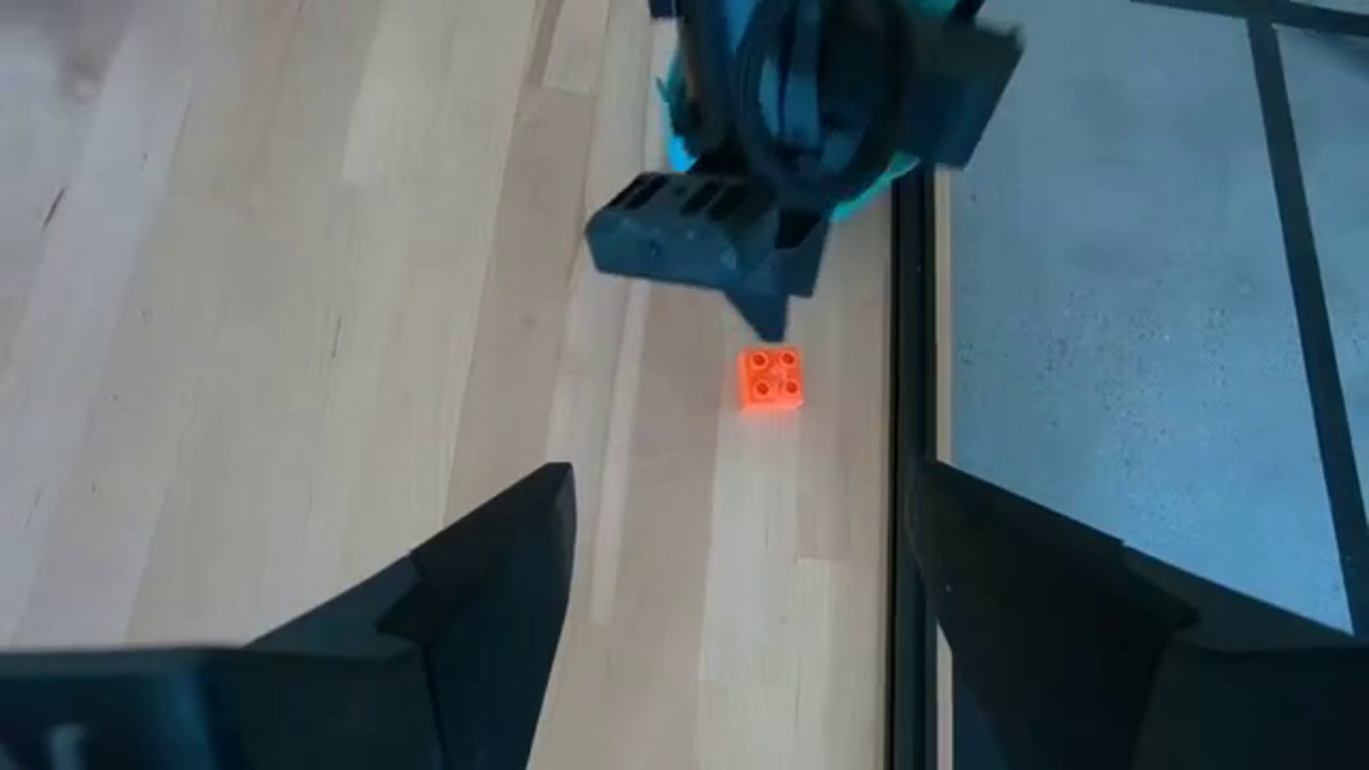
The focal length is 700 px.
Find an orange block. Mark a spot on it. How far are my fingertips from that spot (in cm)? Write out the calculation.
Where the fingertips would meet: at (748, 500), depth: about 10.9 cm
Orange block: at (766, 364), depth: about 38.9 cm
Ahead = object depth - fingertip depth = 38.9 - 10.9 = 28.0 cm
Right of the fingertips: about 3.7 cm
Down from the fingertips: about -2.9 cm
Straight-line distance = sqrt(ahead^2 + right^2 + down^2) = sqrt(28.0^2 + 3.7^2 + (-2.9)^2) = 28.4 cm
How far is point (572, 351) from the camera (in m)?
0.400
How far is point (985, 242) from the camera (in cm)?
138.8
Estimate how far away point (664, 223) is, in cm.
20.8
